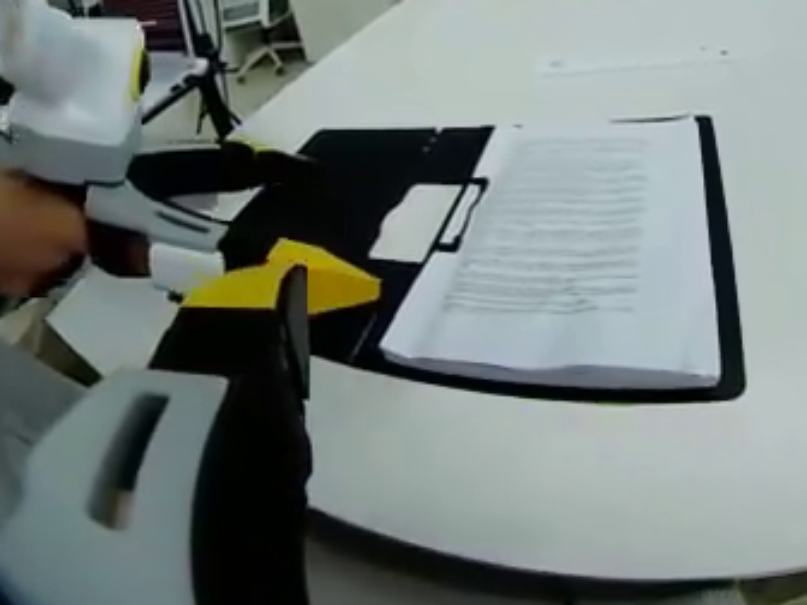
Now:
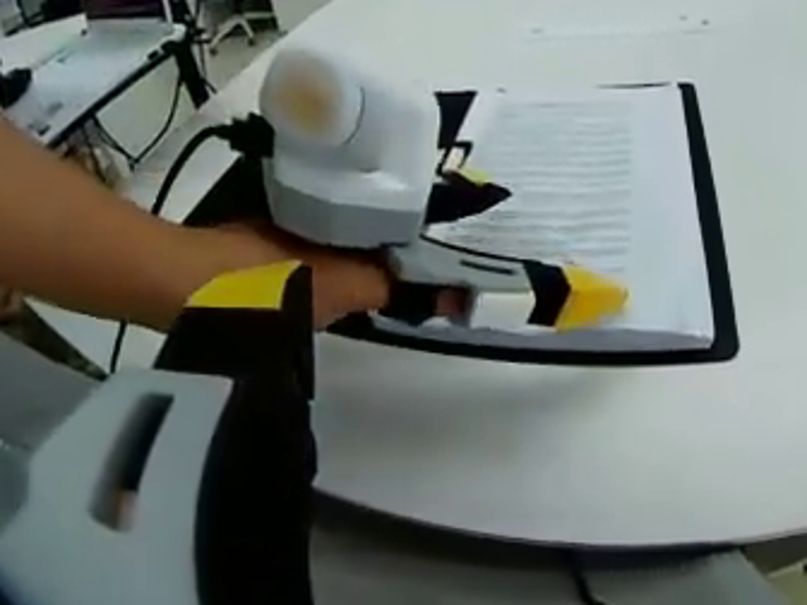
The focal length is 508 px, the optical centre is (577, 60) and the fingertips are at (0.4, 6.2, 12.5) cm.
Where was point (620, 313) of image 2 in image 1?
[627, 351]
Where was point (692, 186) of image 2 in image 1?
[705, 221]
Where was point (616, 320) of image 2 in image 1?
[622, 358]
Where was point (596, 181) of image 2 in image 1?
[609, 218]
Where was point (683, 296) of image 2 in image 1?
[690, 335]
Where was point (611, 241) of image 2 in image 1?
[620, 279]
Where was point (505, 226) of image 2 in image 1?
[516, 264]
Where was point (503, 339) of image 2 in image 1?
[509, 375]
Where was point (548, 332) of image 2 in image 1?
[554, 369]
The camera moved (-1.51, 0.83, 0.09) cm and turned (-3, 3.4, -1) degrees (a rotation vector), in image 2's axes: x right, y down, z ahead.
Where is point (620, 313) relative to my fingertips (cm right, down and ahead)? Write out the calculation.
Same point in image 1: (627, 351)
Lens distortion: significant, but it mostly cancels in the depth
Corrected for the turn = (627, 351) rotated by (3, -3.4, 1) degrees = (591, 316)
Parallax in x = 591 - 620 = -29 px
Pixels from centre = 591 - 577 = 14 px
Depth = (focal length * move right - pixels from centre * move ahead) / parallax = (508 * (-1.51) - 14 * 0.09) / (-29) = (-767.08 - 1.26) / (-29) = -768.34 / (-29) = 26.5 cm
Right of the camera ≈ 2.5 cm
Down from the camera ≈ 14.5 cm
Offset = (right, down, depth) - fingertips = (2.5, 14.5, 26.5) - (0.4, 6.2, 12.5) = (2.1, 8.3, 14.0) cm
Between the fingers? no
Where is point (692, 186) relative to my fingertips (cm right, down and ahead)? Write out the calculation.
Same point in image 1: (705, 221)
Lens distortion: too large to triangulate
Estimated depth ≈ 37.3 cm
Right of the camera ≈ 8.8 cm
Down from the camera ≈ 9.6 cm
Offset = (right, down, depth) - fingertips = (8.8, 9.6, 37.3) - (0.4, 6.2, 12.5) = (8.4, 3.4, 24.8) cm
Between the fingers? no
